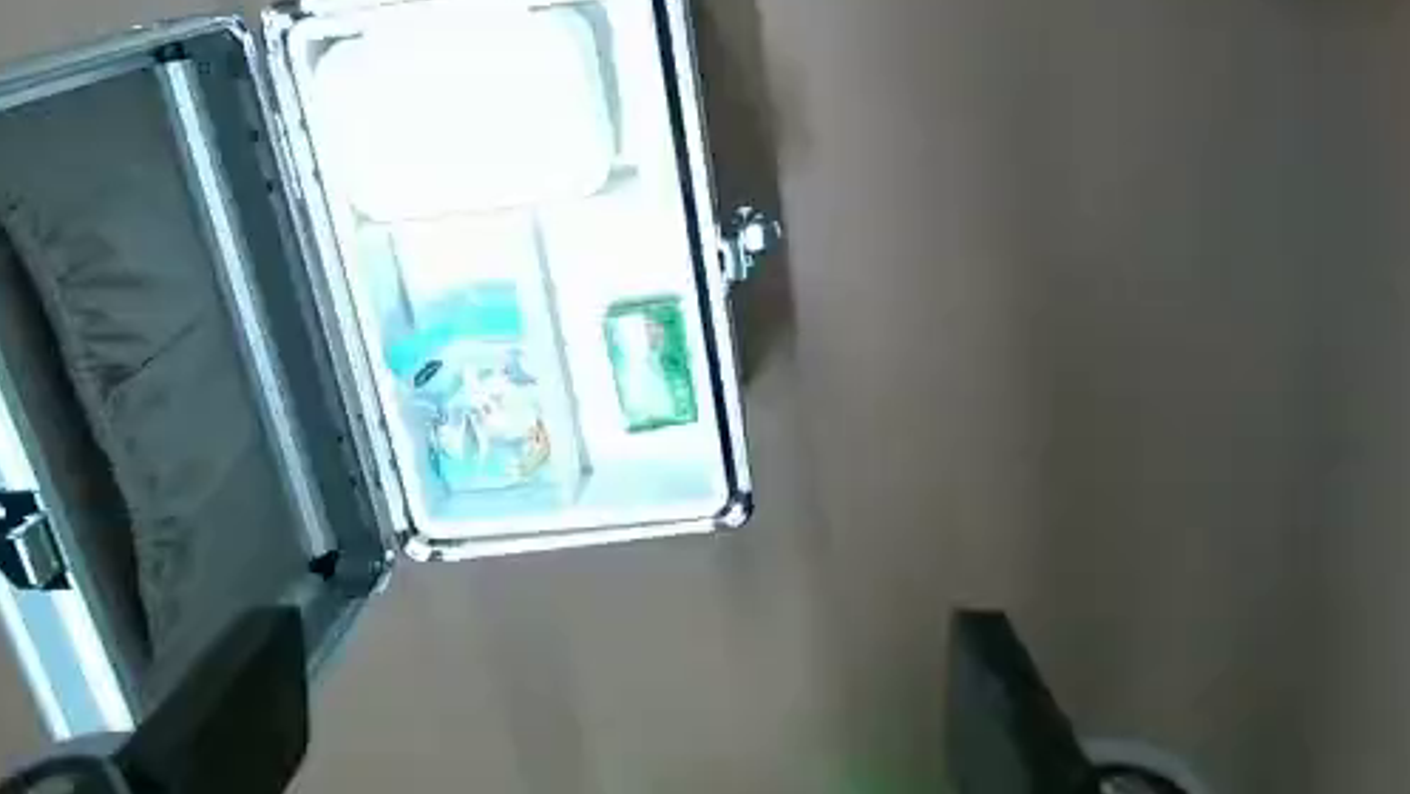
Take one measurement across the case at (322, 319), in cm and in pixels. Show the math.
Actual size ≈ 25.4 cm
Opposite edges: (238, 18), (394, 575)
Apparent size = √((394 − 238)² + (575 − 18)²) = 578 px
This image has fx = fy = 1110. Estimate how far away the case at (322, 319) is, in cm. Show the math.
Depth = focal length × actual size / apparent size = 1110 × 25.4 / 578 = 48.8 cm
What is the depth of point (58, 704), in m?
0.34
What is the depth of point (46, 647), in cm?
33.0
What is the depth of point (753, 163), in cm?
56.5
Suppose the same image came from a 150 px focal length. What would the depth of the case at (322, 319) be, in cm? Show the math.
Depth = focal length × actual size / apparent size = 150 × 25.4 / 578 = 6.6 cm
